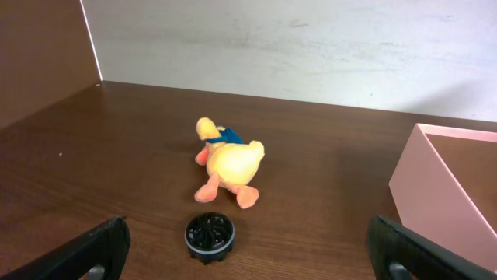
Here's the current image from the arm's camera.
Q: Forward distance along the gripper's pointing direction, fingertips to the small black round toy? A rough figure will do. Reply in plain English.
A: 12 cm.
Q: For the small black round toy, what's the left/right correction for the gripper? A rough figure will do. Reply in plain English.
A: Just about 4 cm left.
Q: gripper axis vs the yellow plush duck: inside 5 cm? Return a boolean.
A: false
